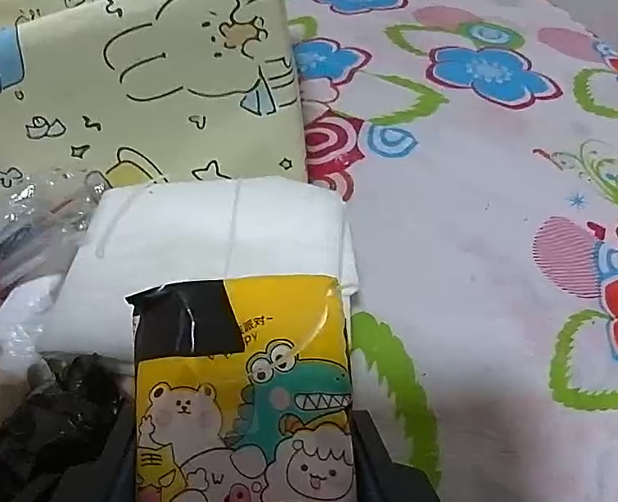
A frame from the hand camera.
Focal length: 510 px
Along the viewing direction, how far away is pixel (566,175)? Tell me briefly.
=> Around 20.3 cm.
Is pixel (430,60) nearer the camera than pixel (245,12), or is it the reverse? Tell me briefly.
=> It looks like pixel (245,12) is nearer.
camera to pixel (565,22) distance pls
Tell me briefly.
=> That's 34.2 cm.
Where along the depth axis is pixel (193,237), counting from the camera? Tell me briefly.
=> Around 14.9 cm.
